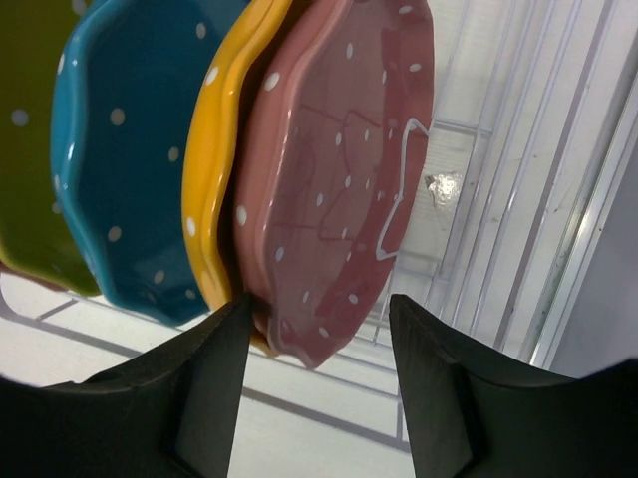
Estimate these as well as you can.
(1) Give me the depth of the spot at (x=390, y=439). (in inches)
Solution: 13.1in.
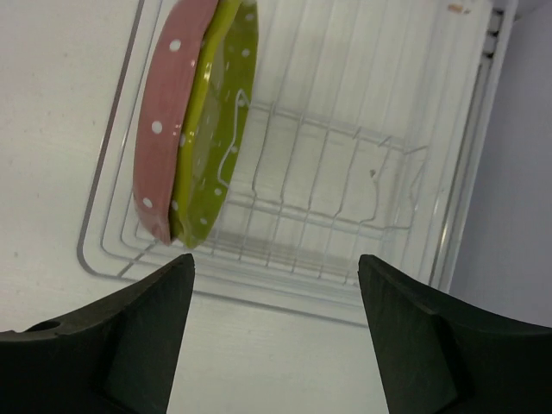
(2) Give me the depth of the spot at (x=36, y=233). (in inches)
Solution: 13.7in.
